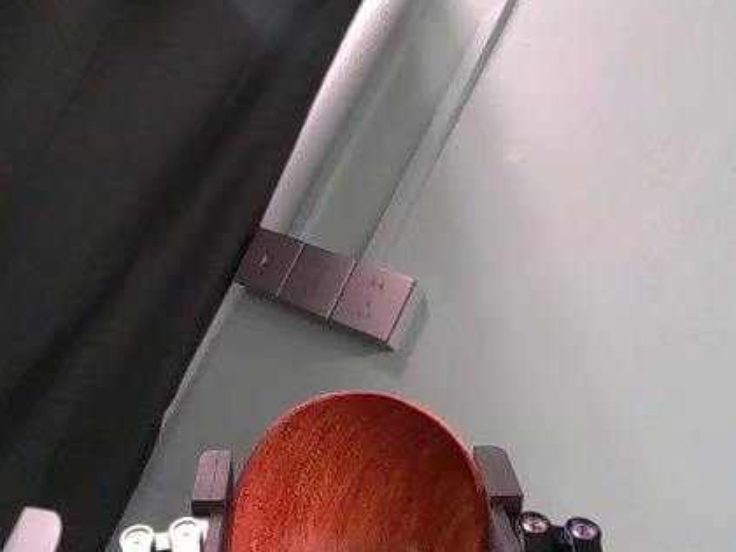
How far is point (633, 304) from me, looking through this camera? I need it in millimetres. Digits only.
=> 782
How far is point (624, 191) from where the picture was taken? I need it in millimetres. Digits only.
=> 829
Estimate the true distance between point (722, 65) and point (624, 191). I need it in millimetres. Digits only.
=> 190
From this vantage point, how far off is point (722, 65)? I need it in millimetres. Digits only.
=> 830
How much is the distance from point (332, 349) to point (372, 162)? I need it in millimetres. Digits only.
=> 278
